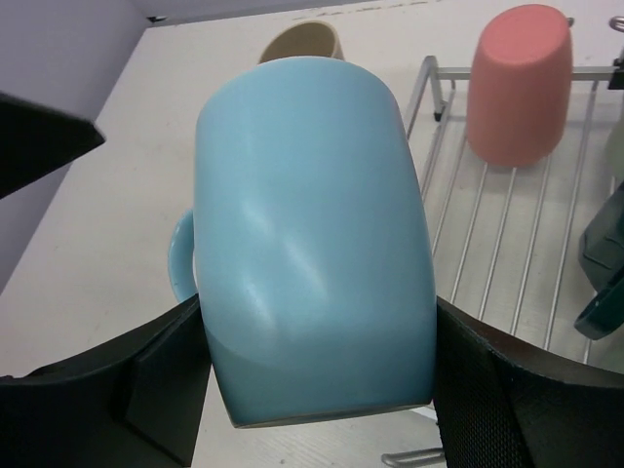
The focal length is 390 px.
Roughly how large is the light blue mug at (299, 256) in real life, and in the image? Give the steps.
True size ≈ 10.5 cm
Edges: (273, 60), (321, 421)
Apparent size = sqrt((321 - 273)^2 + (421 - 60)^2) = 364 px
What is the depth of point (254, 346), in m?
0.094
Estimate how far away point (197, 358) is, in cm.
11.1
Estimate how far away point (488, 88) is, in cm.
26.6
